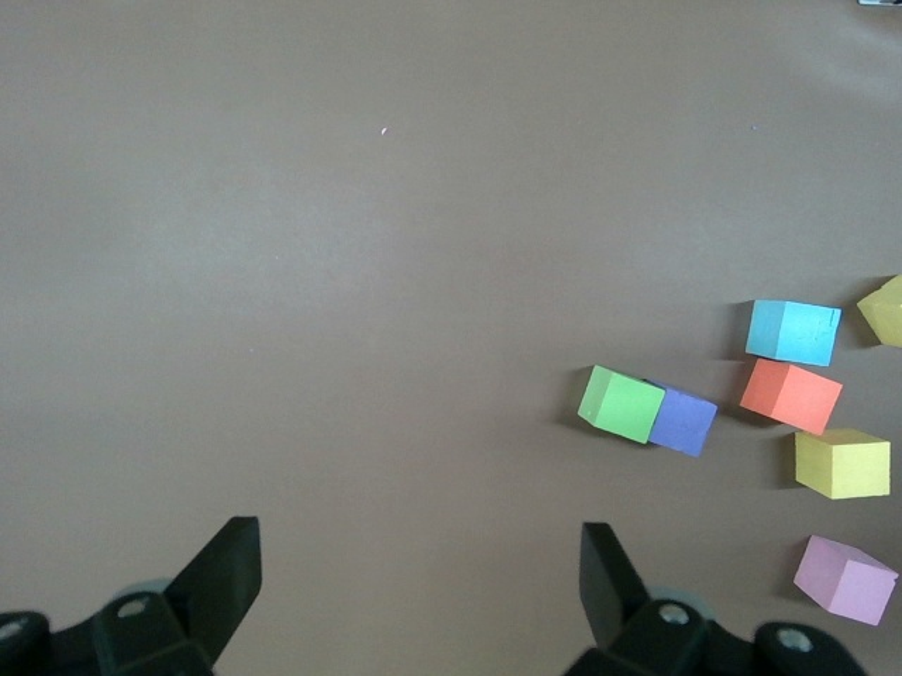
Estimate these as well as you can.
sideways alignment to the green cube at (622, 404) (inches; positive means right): 7
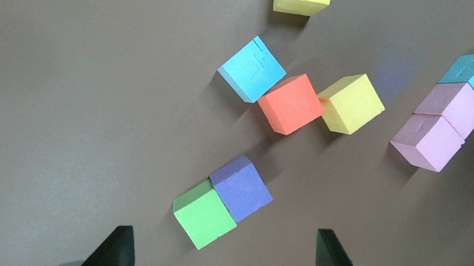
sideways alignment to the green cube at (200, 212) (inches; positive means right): -2
